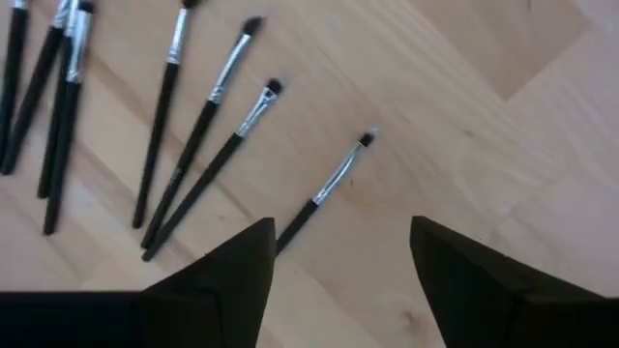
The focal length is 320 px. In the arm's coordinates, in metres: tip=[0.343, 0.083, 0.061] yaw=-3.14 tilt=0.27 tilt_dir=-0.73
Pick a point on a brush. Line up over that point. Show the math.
Brush: at (274, 87)
Going straight down, the gripper lands at: (355, 187)
Error right in the picture ≈ -0.046 m
Error up in the picture ≈ 0.055 m
Picture right, in the arm's axes = (cos(yaw), sin(yaw)) = (cos(-3.14), sin(-3.14)) = (-1.000, -0.002)
Picture up, in the arm's axes = (-sin(yaw), cos(yaw)) = (0.002, -1.000)
Move = error right · picture right + error up · picture up = -0.046 · (-1.000, -0.002) + 0.055 · (0.002, -1.000) = (0.046, -0.055) m
Target = tip + move = (0.343, 0.083) + (0.046, -0.055) = (0.389, 0.028) m
Distance to move = √(0.046² + (-0.055)²) = 0.072 m
Already lined up (within 0.02 m)? 0.072 ≥ 0.02, so no
